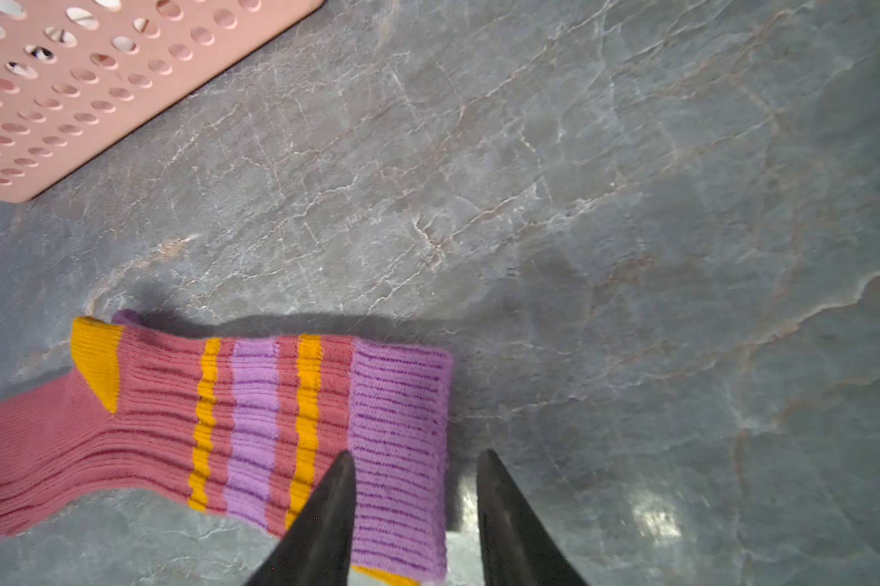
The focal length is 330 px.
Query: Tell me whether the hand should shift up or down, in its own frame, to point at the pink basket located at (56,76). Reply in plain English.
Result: In the gripper frame, the vertical direction toward the pink basket located at (56,76) is up.
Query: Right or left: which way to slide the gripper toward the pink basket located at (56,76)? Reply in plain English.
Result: Relative to the end effector, the pink basket located at (56,76) falls on the left.
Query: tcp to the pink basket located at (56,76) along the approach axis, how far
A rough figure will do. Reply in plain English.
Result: The axial distance from the jaws to the pink basket located at (56,76) is 5 inches.
